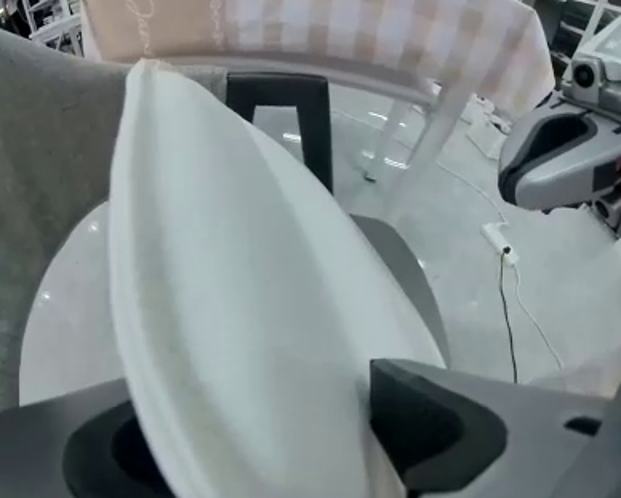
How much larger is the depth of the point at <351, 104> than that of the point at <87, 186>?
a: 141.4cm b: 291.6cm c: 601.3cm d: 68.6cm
a
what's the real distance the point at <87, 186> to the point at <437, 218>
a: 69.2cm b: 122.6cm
b
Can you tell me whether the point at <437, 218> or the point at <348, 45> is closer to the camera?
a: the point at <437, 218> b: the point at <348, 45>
b
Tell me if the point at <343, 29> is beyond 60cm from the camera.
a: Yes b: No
b
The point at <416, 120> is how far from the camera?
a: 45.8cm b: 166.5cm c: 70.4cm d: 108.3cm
b
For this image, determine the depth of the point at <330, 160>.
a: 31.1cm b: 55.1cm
a
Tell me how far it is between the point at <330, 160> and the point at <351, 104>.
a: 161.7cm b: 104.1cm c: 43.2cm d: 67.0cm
a
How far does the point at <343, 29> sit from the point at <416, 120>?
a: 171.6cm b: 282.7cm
a
